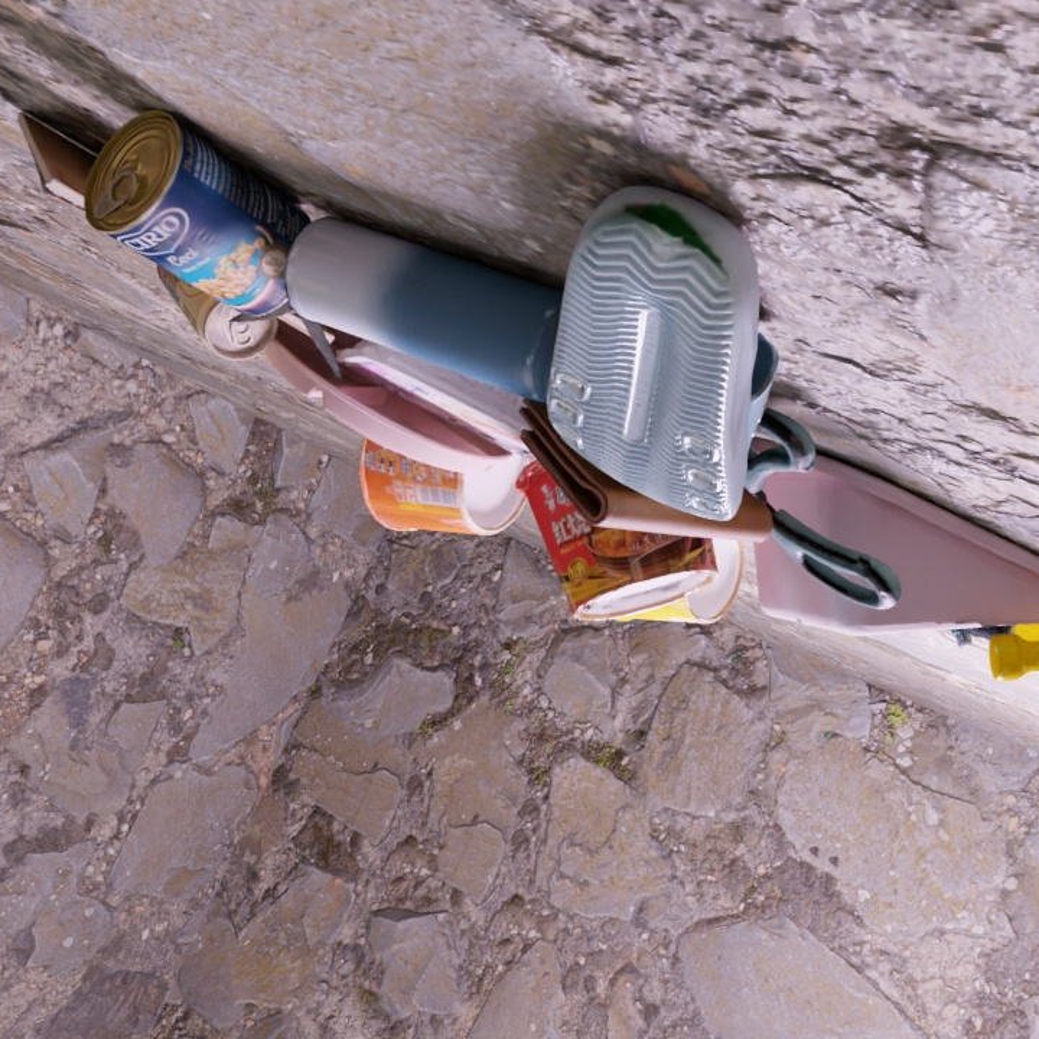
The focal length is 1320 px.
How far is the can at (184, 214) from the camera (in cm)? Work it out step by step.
Endpoints: (86, 179), (288, 302)
Physical size ~ 13.7 cm
Size in the image = sqrt((288 - 86)**2 + (302 - 179)**2) = 237 px
Depth = focal length * physical size / size in the image = 1320 * 13.7 / 237 = 76.3 cm
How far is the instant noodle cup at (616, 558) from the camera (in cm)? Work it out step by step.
Endpoints: (518, 485), (739, 579)
Physical size ~ 17.3 cm
Size in the image = sqrt((739 - 518)**2 + (579 - 485)**2) = 240 px
Depth = focal length * physical size / size in the image = 1320 * 17.3 / 240 = 95.2 cm
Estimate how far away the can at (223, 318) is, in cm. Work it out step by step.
Endpoints: (158, 277), (277, 331)
Physical size ~ 9.8 cm
Size in the image = sqrt((277 - 158)**2 + (331 - 277)**2) = 131 px
Depth = focal length * physical size / size in the image = 1320 * 9.8 / 131 = 98.7 cm
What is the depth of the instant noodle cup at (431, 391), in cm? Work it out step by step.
Endpoints: (339, 350), (526, 449)
Physical size ~ 15.6 cm
Size in the image = sqrt((526 - 339)**2 + (449 - 350)**2) = 212 px
Depth = focal length * physical size / size in the image = 1320 * 15.6 / 212 = 97.1 cm
